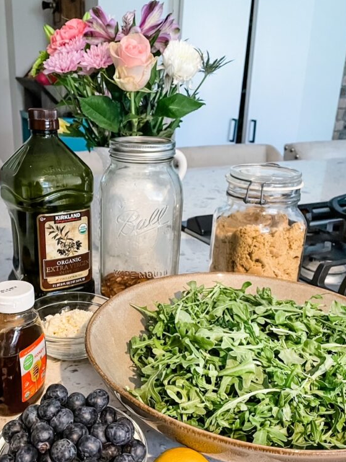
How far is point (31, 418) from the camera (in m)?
0.478
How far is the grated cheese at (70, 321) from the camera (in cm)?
69.7
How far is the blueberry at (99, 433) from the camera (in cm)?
46.5
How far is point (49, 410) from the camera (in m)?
0.478
